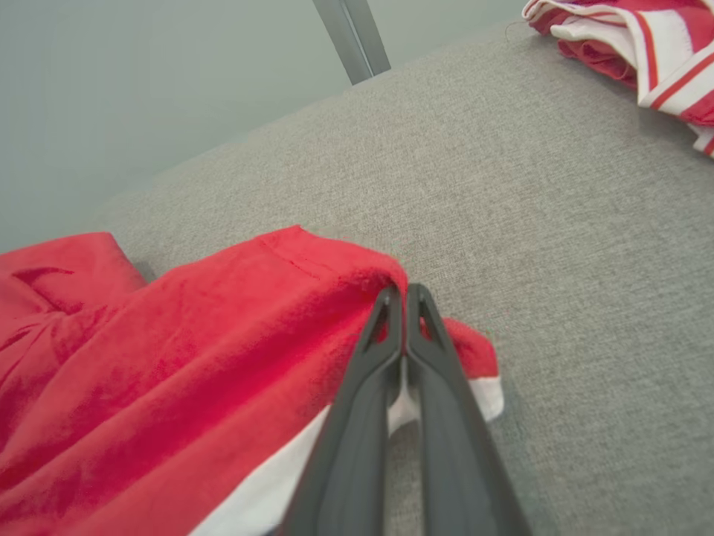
the striped red garment at (696, 59) range from camera:
133mm
real distance the fabric at (175, 349) to the striped red garment at (696, 59):
244mm
camera range gap the spot at (76, 320) over the fabric at (175, 349):
29mm
